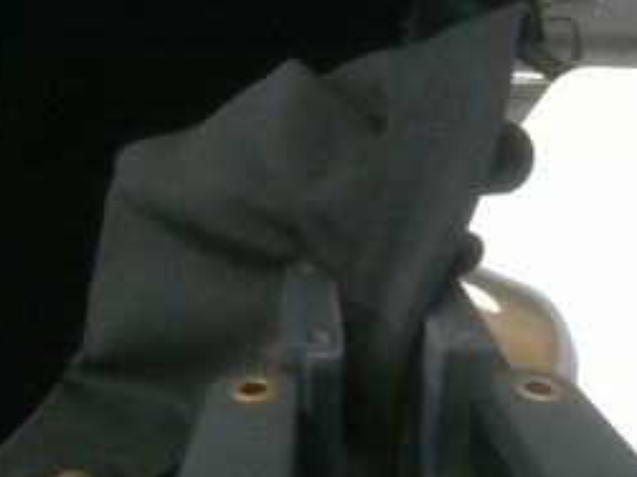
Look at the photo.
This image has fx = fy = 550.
Operator: Depth check: is the point at (442, 153) in front of the point at (551, 173) from the camera's point of view?
(A) Yes (B) No
Robot: A
Operator: What's the range from the camera to the point at (562, 16)?
(A) 70.3 cm (B) 148.1 cm
Robot: B
Operator: The fabric at pixel (326, 211): less than 13 cm from camera?
(A) No (B) Yes
Robot: B
Operator: So how far is the fabric at pixel (326, 211) from the point at (562, 16)?
(A) 82.3 cm (B) 231.3 cm (C) 163.9 cm (D) 116.2 cm
Robot: C
Operator: When you look at this picture and think about how far things are from the camera, which would you say is nearer, the point at (480, 95) or the point at (506, 234)?
(A) the point at (480, 95) (B) the point at (506, 234)
Robot: A
Operator: How far off is the point at (351, 346) from whoever took this picture?
(A) 8.3 cm (B) 13.6 cm (C) 36.4 cm (D) 22.2 cm
Robot: A
Operator: distance from camera to the point at (491, 211)?
(A) 39.5 cm (B) 26.0 cm
Robot: A
Operator: What's the 3D distance the point at (442, 153) to the point at (351, 346)?
(A) 7.0 cm (B) 3.3 cm (C) 14.8 cm
Robot: B
